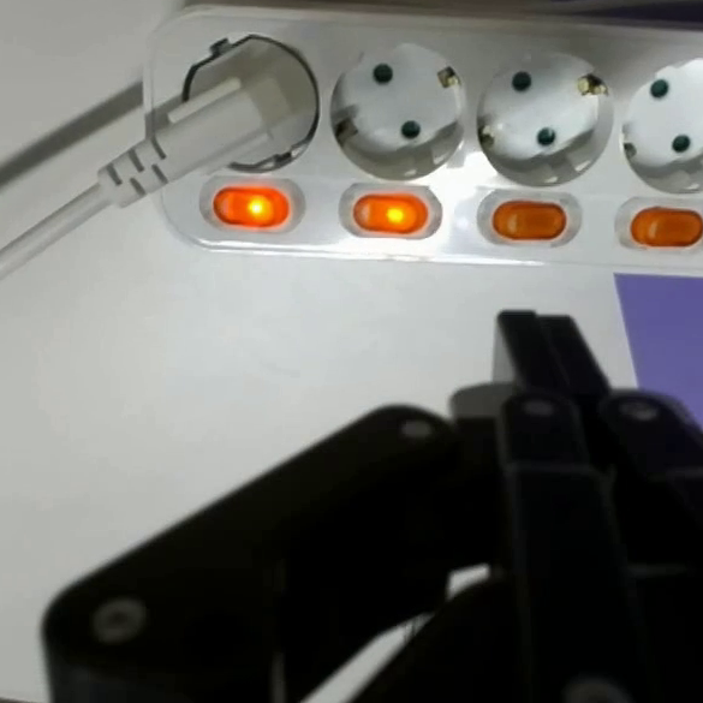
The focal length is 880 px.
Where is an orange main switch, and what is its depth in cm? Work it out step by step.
Position in the image: (524, 220)
Edges: (492, 220), (567, 220)
Size in pixels = 567 - 492 = 75 px
Actual size ~ 2.3 cm
Depth = focal length * actual size / size in pixels = 880 * 2.3 / 75 = 27.0 cm
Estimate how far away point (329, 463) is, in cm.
11.2
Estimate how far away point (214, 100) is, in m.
0.236
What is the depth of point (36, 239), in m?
0.243
